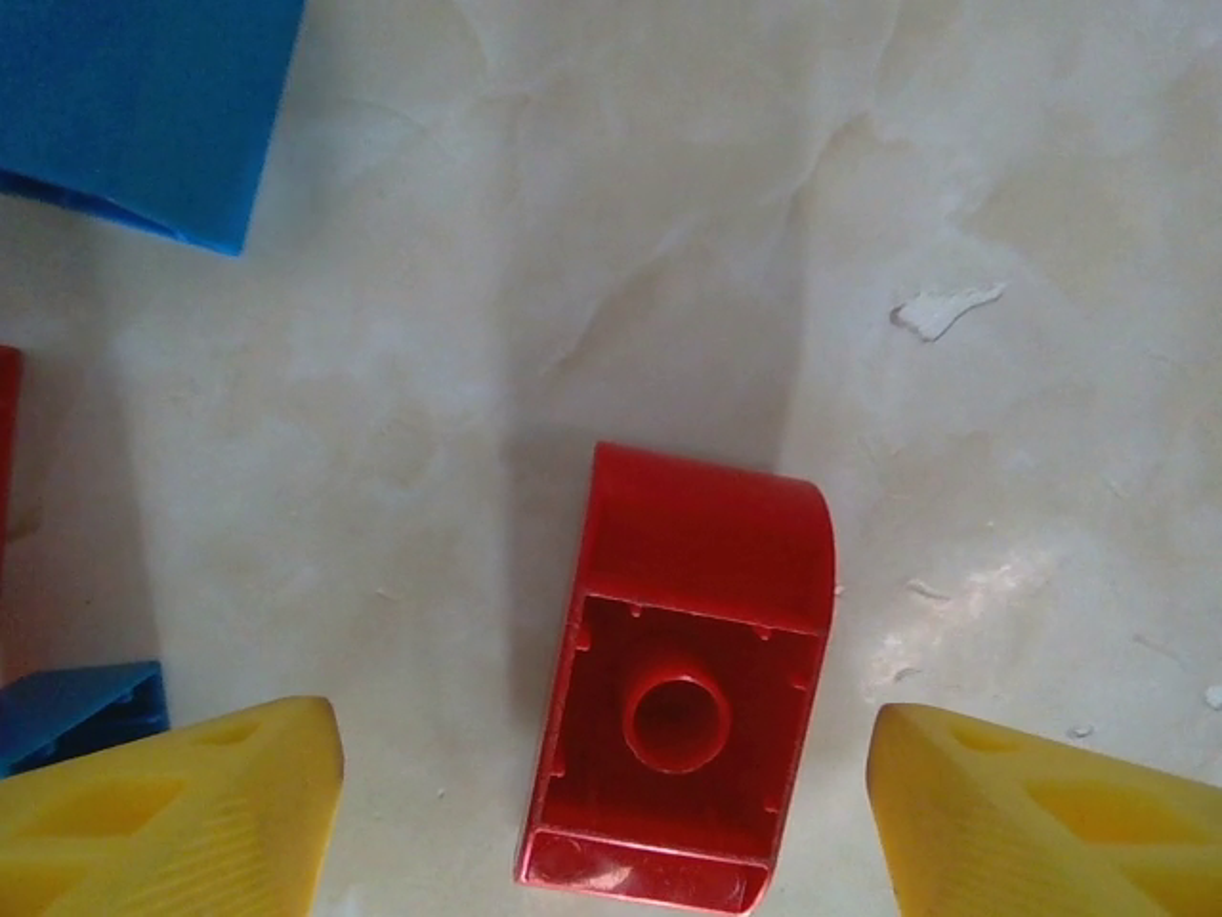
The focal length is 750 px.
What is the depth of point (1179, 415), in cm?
11.5
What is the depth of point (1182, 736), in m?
0.119
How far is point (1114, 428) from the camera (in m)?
0.114
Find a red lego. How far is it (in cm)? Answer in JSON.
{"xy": [697, 625], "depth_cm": 9.4}
